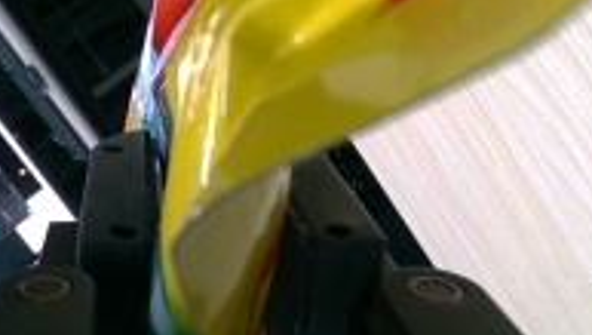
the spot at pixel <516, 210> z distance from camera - 49.4 centimeters
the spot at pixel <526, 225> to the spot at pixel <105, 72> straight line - 142.2 centimeters
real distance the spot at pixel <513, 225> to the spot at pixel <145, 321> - 46.1 centimeters
